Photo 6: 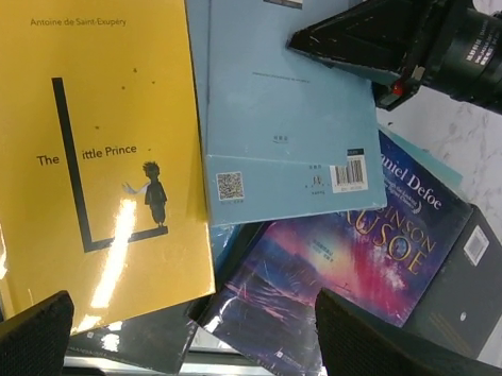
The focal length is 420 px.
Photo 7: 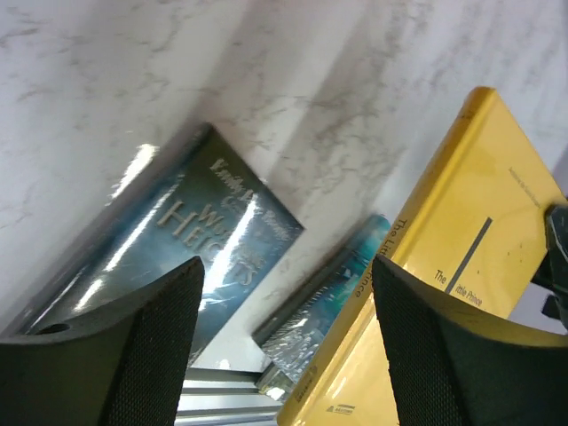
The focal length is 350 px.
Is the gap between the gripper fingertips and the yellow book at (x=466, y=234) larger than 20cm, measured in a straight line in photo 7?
No
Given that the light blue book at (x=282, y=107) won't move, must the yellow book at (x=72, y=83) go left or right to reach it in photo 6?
right
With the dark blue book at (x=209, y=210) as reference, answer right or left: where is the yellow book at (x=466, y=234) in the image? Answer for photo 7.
right
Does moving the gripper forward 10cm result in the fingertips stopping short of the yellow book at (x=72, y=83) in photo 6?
Yes
